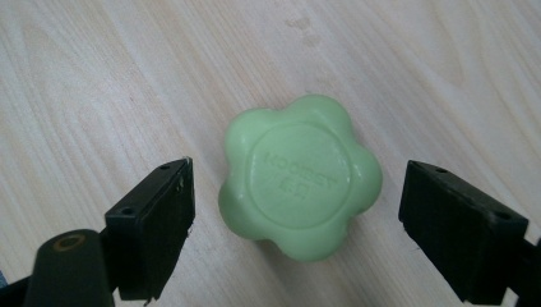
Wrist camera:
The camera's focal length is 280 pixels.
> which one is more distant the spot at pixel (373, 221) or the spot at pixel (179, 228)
The spot at pixel (373, 221).
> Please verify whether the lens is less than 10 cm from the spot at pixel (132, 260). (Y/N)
Y.
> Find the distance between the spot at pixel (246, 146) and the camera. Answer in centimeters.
Around 10.1 cm.
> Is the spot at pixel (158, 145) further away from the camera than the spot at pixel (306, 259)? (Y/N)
Y.
